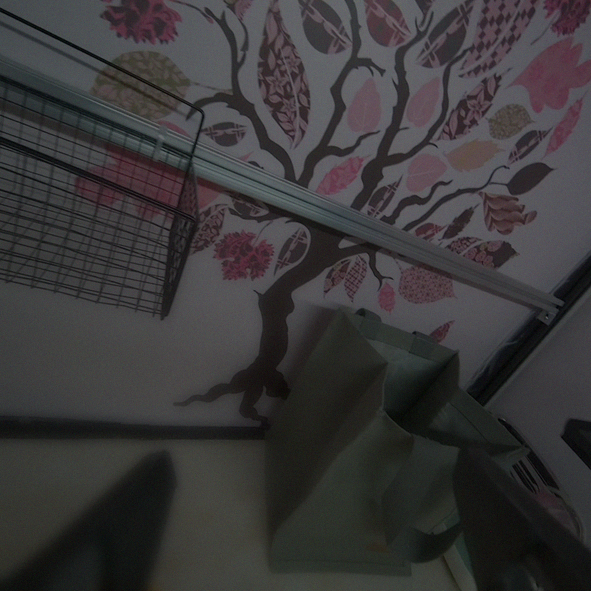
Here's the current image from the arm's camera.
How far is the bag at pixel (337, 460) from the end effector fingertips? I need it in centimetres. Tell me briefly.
approx 34.4 centimeters

